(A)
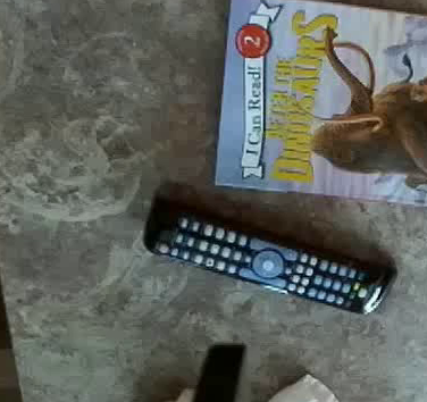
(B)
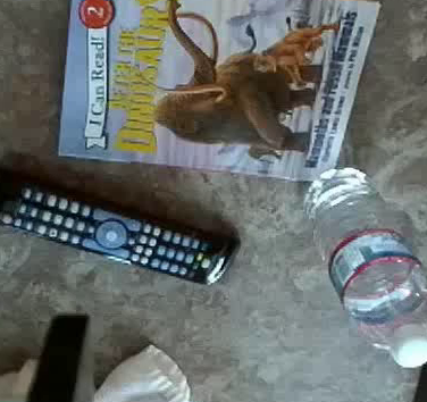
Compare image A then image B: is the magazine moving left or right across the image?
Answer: left
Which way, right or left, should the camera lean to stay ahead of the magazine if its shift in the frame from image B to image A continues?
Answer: right
